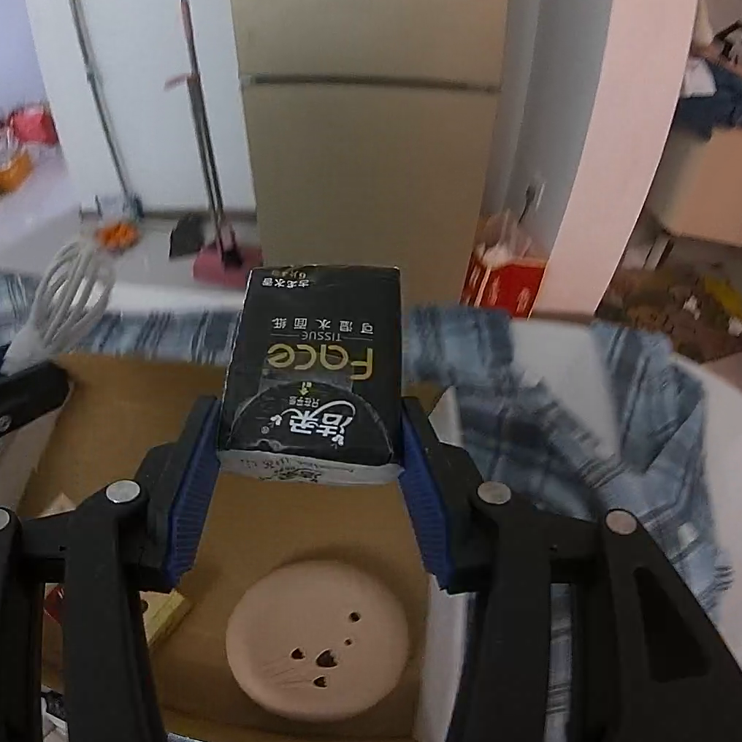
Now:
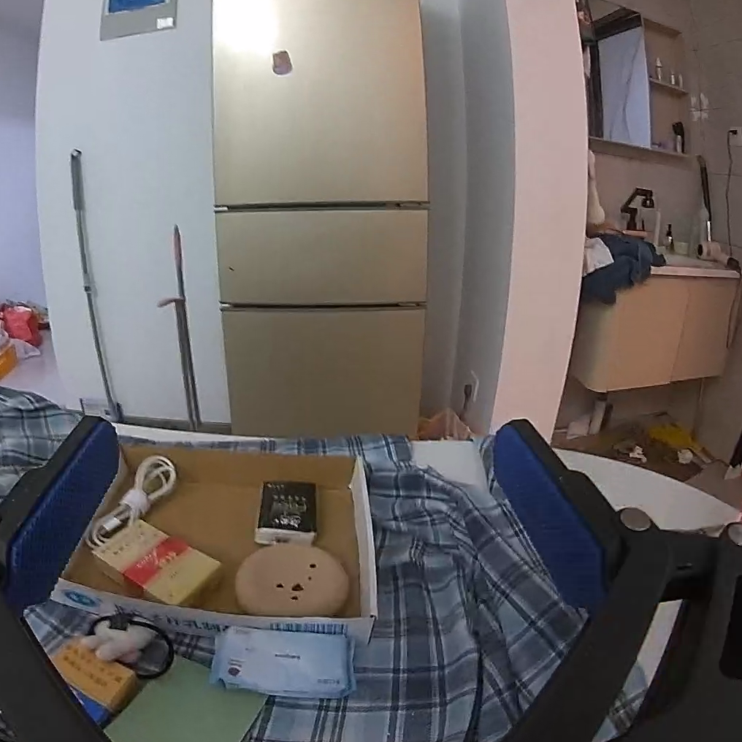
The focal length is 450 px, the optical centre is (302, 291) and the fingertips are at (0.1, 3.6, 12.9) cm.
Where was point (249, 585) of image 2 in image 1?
[243, 648]
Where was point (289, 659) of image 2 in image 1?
out of view
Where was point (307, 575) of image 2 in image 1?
[345, 637]
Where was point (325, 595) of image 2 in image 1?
[374, 671]
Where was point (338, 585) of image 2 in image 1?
[394, 653]
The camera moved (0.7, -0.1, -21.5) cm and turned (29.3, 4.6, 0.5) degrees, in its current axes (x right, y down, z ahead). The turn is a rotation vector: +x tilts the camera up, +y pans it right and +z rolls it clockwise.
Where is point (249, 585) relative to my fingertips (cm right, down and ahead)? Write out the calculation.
In image 1: (243, 648)
Lens distortion: too large to triangulate
Estimated depth: about 26.8 cm
Right of the camera: about -3.8 cm
Down from the camera: about 20.9 cm
Offset = (right, down, depth) - fingertips = (-3.8, 20.9, 26.8) - (0.1, 3.6, 12.9) = (-3.9, 17.3, 13.9) cm
Between the fingers? no
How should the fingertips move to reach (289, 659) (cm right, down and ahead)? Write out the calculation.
In image 1: out of view, so can't triangulate
Estimated depth: about 19.2 cm
Right of the camera: about -0.8 cm
Down from the camera: about 21.0 cm
Offset = (right, down, depth) - fingertips = (-0.8, 21.0, 19.2) - (0.1, 3.6, 12.9) = (-0.9, 17.4, 6.3) cm
Between the fingers? no
